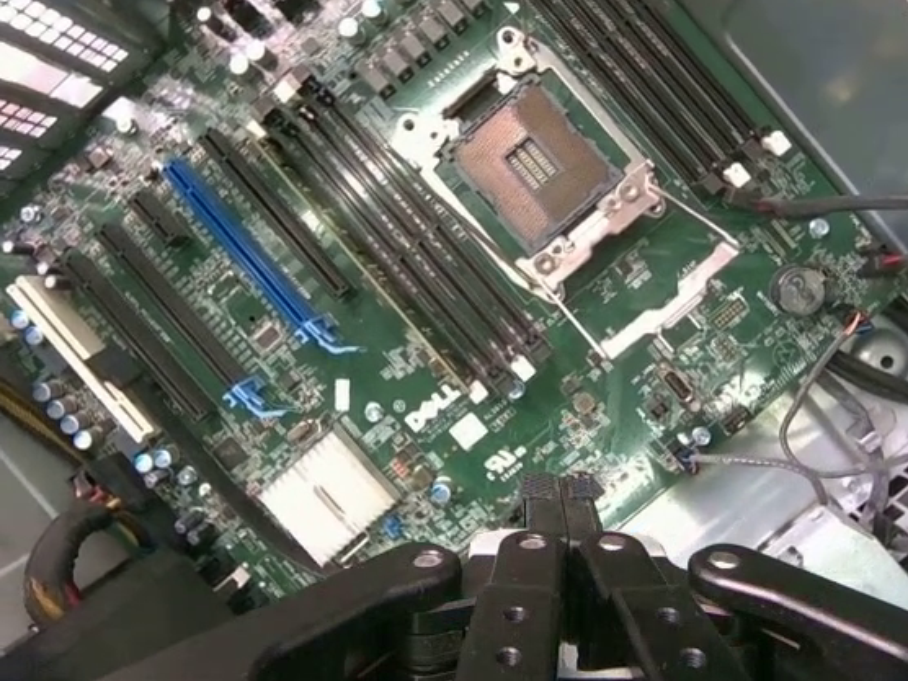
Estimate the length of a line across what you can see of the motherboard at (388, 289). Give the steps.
True size ≈ 30.8 cm
Edges: (153, 490), (695, 28)
Apparent size = sqrt((695 - 153)^2 + (490 - 28)^2) = 712 px
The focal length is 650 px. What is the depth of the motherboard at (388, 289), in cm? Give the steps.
Distance = focal length * true size / apparent size = 650 * 30.8 / 712 = 28.1 cm
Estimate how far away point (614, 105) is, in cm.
27.1
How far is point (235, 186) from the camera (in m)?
0.274
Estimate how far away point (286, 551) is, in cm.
27.8
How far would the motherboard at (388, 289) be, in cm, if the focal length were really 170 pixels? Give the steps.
Distance = focal length * true size / apparent size = 170 * 30.8 / 712 = 7.4 cm
